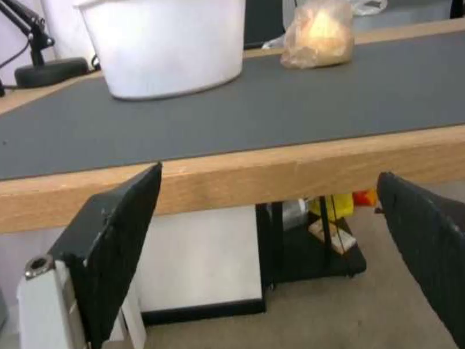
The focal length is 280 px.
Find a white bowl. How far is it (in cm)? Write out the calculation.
Position in the image: (166, 40)
Edge pixels: (94, 45), (243, 33)
Span in pixels = sqrt((243 - 94)**2 + (45 - 33)**2) = 149 px
True span ~ 19.1 cm
Distance from the camera = focal length * true span / span in pixels = 280 * 19.1 / 149 = 35.9 cm
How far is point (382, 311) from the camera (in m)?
1.066
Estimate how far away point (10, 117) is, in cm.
37.4
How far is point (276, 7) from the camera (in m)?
0.668
